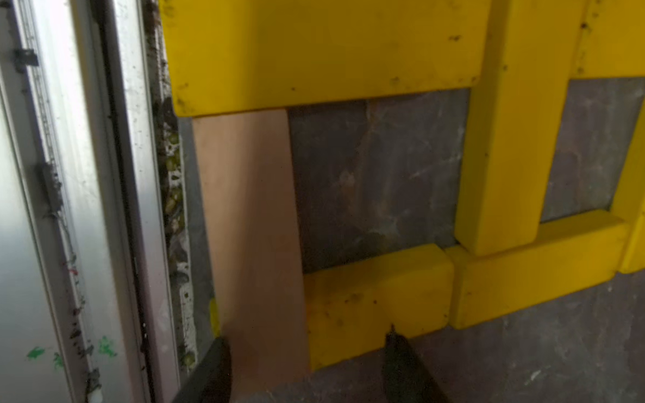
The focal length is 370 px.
The camera sees the tan plank @ x=251, y=230 at a depth of 11 cm.
The depth of point x=595, y=241 minus the depth of point x=580, y=41 comes out to 5 cm.
The distance between the lens and point x=340, y=288 is 13 cm.
Point x=555, y=379 has a depth from the camera of 25 cm.
The real-world distance between the tan plank @ x=251, y=230 and point x=580, y=41 is approximately 12 cm.
